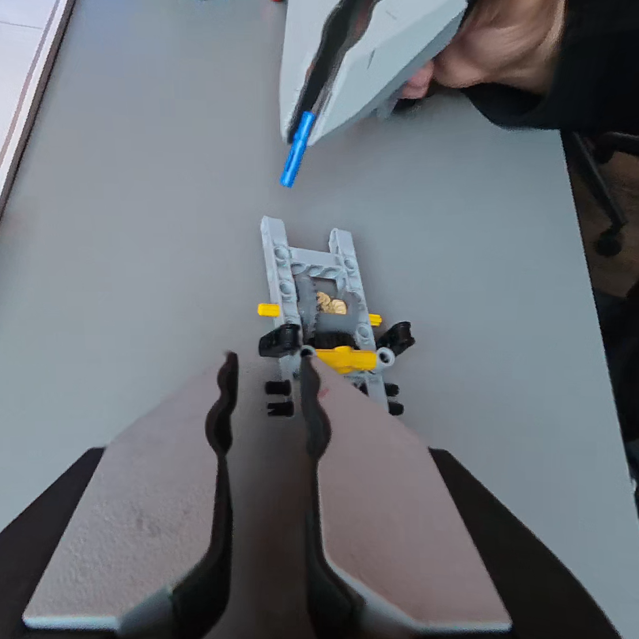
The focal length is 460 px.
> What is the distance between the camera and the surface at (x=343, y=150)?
0.271 m.
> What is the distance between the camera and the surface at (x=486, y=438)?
0.190 m.
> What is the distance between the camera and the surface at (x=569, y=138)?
1.405 m.
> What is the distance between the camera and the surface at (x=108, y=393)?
0.162 m.
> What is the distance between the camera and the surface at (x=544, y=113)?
0.313 m.
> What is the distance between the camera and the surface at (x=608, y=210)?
1.382 m.
